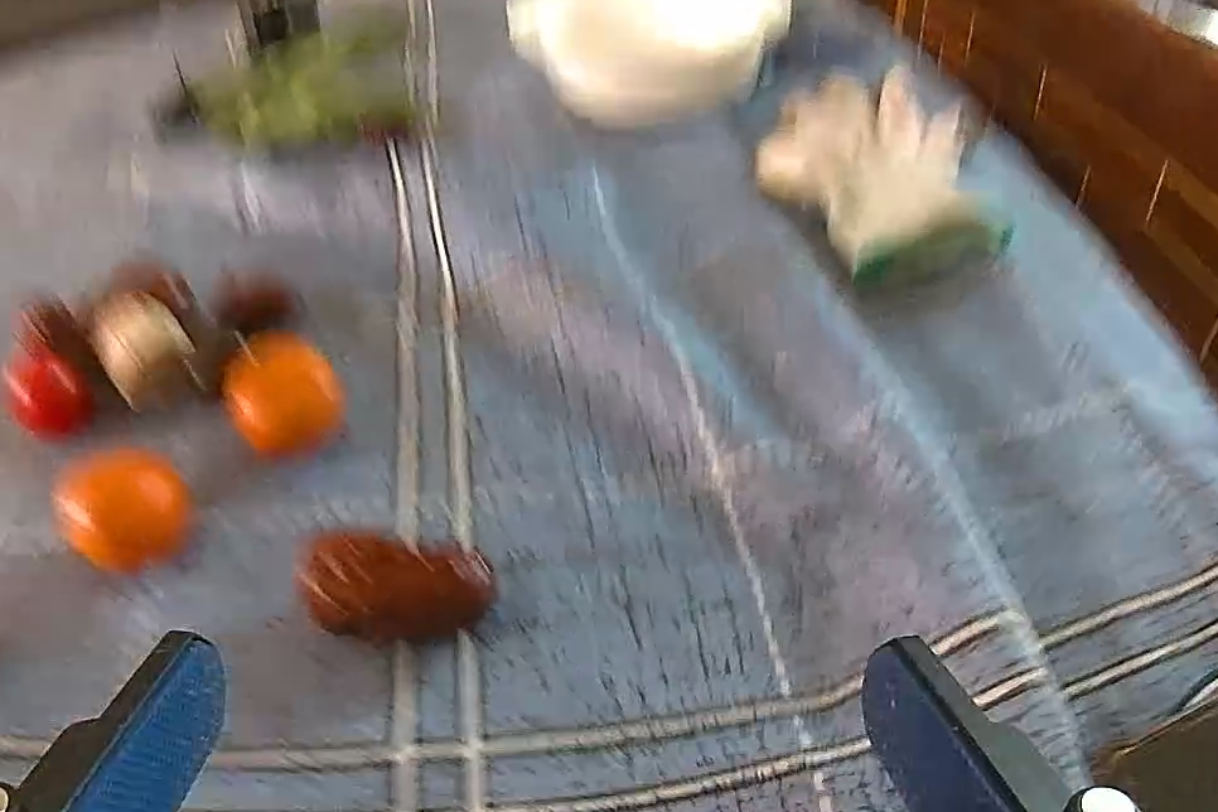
<question>Which side edge of the image does the dark red-brown fruit at (395,586) fail to be nearer to than the red tomato at (48,394), left or right?
1: left 2: right</question>
<answer>1</answer>
<question>With pixel x growing to the right, is the x of the dark red-brown fruit at (395,586) minus the x of the red tomato at (48,394) positive or negative?
1: negative 2: positive</question>
<answer>2</answer>
